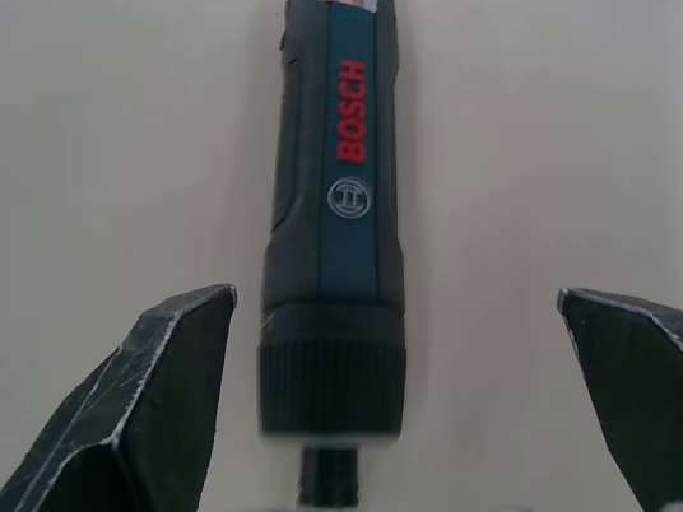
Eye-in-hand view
| the electric screwdriver located at x=334, y=209 range from camera (inches) | 5.1 |
| viewer distance to point x=353, y=490 (inches) | 4.6 |
| point x=389, y=265 camera depth (inches) | 5.0 |
| nearest pick (point x=379, y=159, point x=342, y=375) | point x=342, y=375 |
